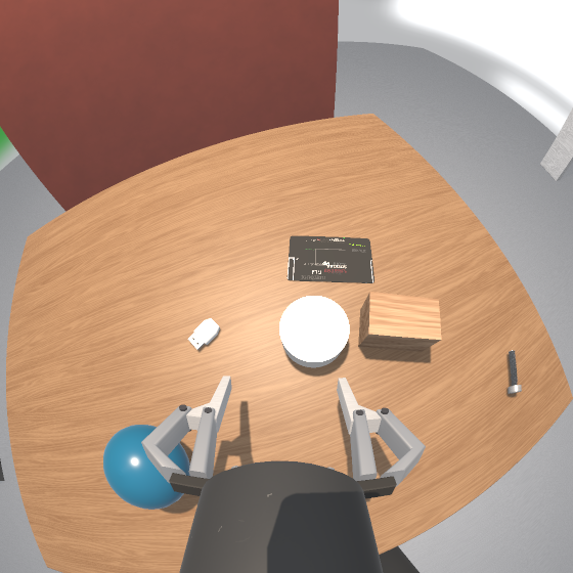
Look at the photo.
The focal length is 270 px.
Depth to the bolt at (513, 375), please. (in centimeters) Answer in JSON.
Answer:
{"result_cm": 18.7}
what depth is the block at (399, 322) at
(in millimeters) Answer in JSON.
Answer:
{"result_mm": 190}
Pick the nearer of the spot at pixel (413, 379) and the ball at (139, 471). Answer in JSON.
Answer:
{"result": "ball at (139, 471)"}
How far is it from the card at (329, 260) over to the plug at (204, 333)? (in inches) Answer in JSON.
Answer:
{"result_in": 5.5}
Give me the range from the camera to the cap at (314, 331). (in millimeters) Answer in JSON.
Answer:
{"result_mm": 206}
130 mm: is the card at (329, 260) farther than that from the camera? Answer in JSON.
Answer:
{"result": true}
